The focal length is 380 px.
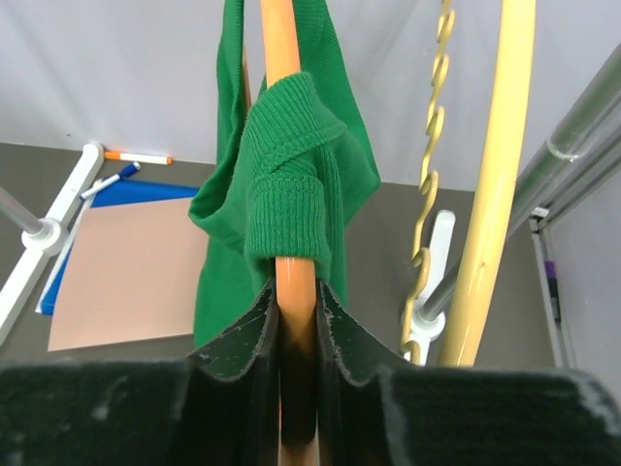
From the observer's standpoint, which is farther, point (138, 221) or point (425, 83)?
point (138, 221)

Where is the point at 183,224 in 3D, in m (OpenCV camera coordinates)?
(-0.201, -0.018, 0.602)

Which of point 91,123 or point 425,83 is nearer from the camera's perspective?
point 425,83

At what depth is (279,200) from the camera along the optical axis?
11.3 cm

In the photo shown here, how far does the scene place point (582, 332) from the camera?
1.810 ft

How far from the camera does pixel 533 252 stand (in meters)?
0.61

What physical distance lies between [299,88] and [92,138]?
0.68 metres

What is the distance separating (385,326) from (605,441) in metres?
0.54

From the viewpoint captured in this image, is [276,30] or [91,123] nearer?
[276,30]

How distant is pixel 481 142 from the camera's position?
56.5 cm

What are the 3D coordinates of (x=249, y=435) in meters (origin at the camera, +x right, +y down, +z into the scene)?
(-0.010, 0.034, 0.064)

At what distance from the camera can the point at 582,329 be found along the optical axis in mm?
552

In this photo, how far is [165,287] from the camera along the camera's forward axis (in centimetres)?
54.1

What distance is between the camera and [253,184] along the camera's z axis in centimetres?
12.0

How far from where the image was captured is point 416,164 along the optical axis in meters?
0.63

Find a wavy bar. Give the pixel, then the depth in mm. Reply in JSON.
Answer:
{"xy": [435, 128], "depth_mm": 548}

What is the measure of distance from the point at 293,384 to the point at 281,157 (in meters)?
0.07

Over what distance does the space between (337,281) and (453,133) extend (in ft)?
1.59
